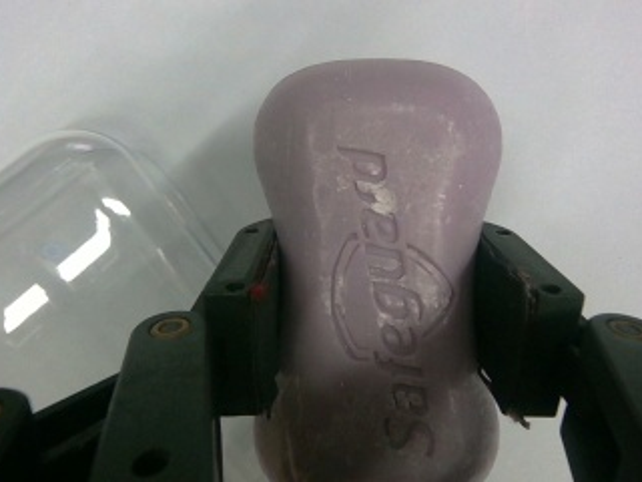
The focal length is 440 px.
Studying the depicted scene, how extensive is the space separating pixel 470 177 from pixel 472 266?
1.8cm

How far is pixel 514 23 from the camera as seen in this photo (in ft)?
0.48

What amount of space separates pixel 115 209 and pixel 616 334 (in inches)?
5.53

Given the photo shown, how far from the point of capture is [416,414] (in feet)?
0.26

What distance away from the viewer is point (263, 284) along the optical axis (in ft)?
0.26

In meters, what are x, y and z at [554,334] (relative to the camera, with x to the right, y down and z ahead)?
(0.039, 0.016, 0.071)

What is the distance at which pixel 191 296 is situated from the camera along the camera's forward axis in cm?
14.4

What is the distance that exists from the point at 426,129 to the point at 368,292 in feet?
0.10

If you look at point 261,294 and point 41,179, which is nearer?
point 261,294

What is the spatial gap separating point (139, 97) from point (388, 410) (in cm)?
12.7

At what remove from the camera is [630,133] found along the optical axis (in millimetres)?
145

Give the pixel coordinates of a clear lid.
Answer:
[39,272]

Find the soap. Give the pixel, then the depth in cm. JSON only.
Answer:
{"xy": [380, 250], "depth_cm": 8.0}

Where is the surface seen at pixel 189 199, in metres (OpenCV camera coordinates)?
(-0.043, -0.014, 0.145)

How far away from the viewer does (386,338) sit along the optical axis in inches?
3.11

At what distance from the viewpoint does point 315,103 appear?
8.1cm

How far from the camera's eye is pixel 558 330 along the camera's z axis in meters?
0.07

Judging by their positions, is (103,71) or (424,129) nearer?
(424,129)
